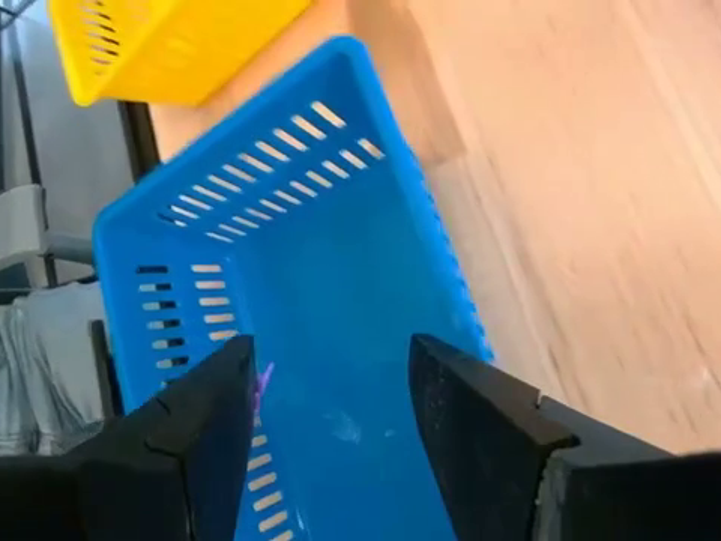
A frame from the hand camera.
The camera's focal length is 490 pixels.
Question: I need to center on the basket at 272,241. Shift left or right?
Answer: left

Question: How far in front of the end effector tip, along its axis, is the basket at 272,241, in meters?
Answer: 0.090

